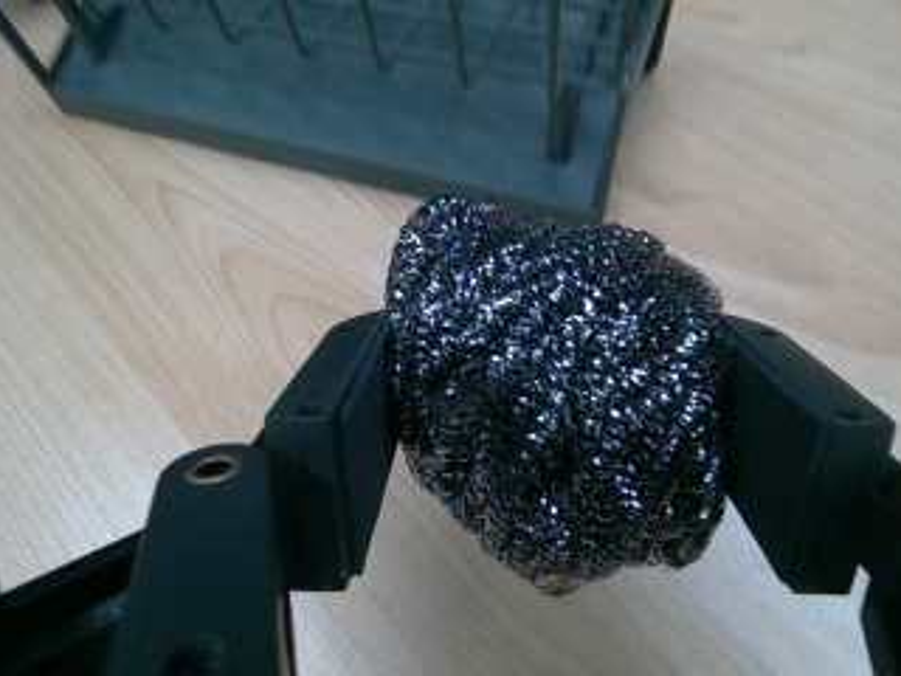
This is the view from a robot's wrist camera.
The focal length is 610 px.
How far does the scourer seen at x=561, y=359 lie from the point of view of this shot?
8.4 centimetres
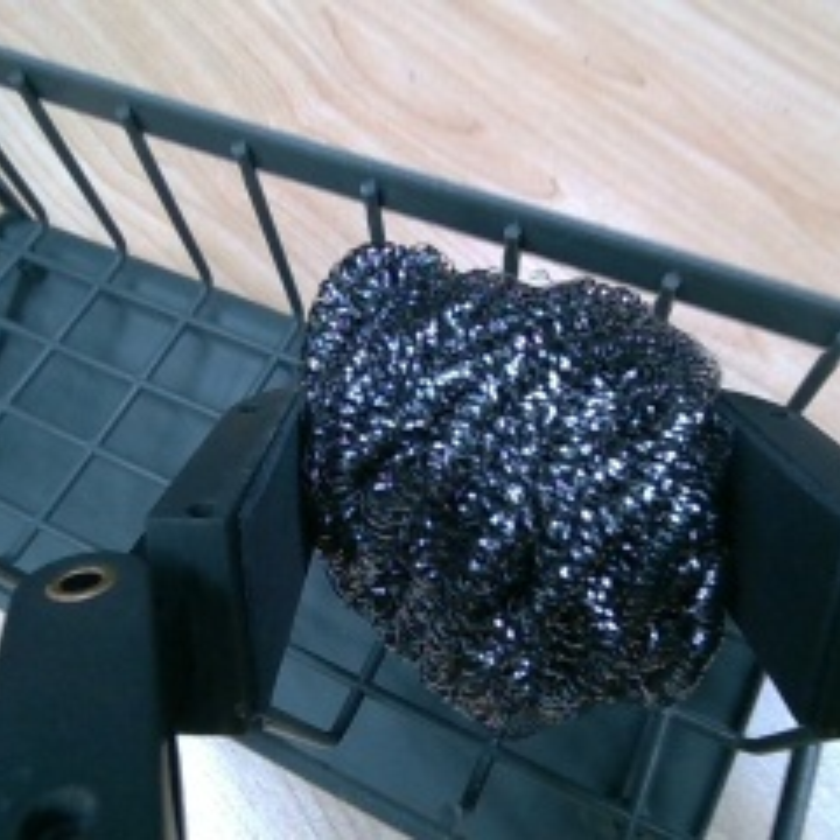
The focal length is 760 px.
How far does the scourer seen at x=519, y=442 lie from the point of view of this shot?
8.2 centimetres
